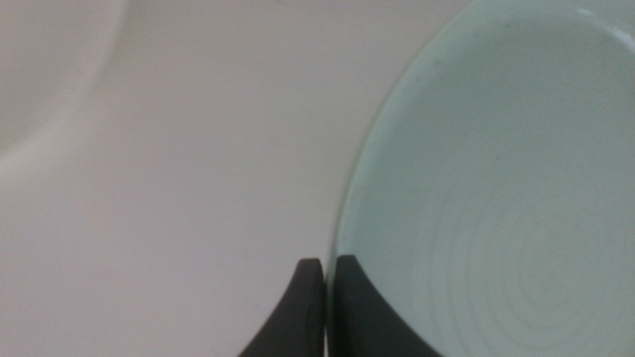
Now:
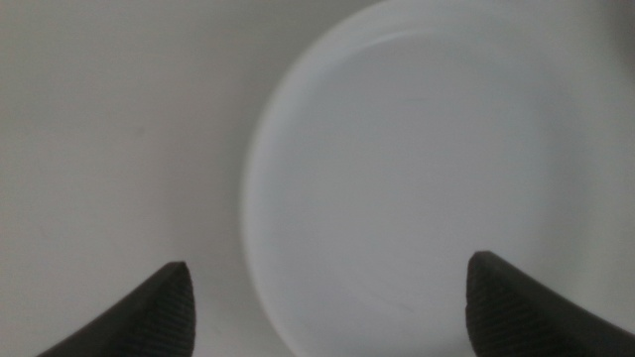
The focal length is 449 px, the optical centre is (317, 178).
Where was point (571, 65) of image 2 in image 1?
out of view
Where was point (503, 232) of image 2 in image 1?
out of view
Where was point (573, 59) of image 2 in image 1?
out of view
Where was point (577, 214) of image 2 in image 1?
out of view
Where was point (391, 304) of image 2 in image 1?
out of view
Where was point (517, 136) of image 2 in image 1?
out of view
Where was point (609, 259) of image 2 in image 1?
out of view
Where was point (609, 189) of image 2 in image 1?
out of view
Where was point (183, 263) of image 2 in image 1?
on the gripper
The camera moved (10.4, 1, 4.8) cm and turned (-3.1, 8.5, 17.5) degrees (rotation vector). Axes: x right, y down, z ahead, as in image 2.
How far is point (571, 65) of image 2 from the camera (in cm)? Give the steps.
In image 1: out of view, so can't triangulate
Estimated depth ≈ 26.0 cm
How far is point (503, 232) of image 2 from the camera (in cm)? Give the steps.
In image 1: out of view, so can't triangulate
Estimated depth ≈ 24.0 cm
